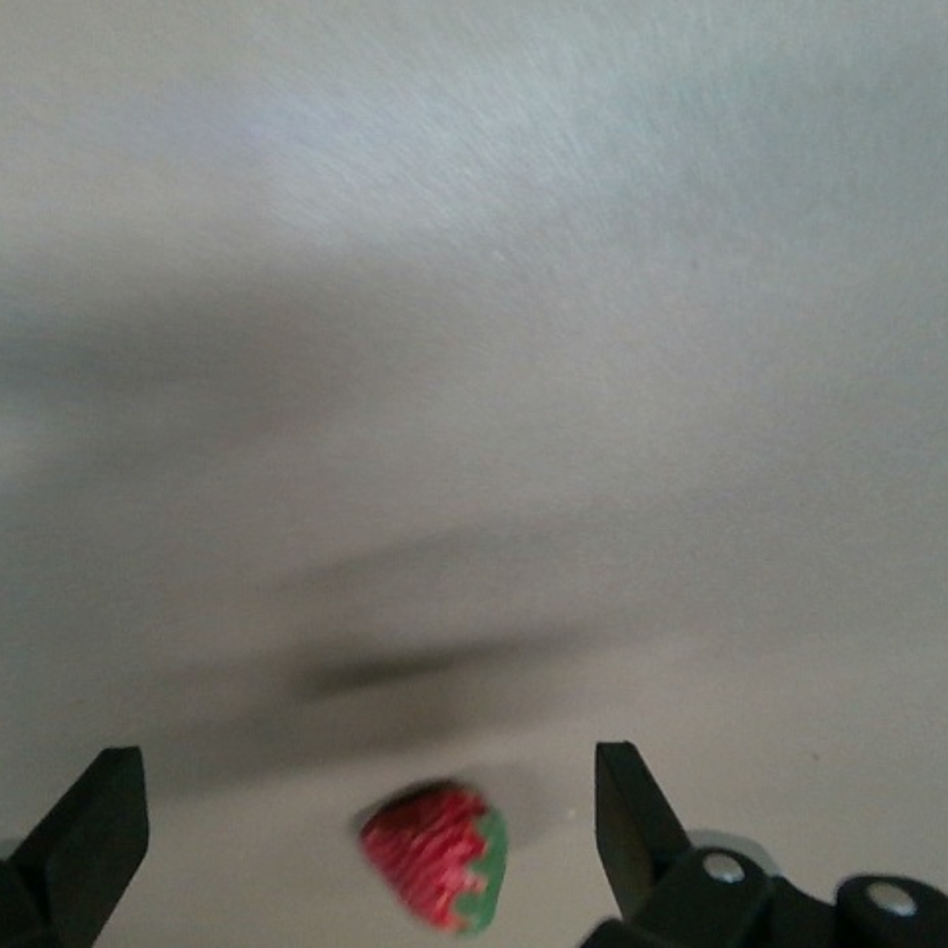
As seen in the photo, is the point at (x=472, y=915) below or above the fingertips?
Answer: below
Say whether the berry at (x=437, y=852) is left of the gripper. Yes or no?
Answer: no
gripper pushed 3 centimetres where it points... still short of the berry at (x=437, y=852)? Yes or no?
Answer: no
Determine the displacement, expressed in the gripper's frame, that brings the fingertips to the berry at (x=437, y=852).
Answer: 1.5 centimetres to the right, 3.2 centimetres down, 1.4 centimetres forward
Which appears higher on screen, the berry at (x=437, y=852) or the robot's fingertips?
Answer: the robot's fingertips
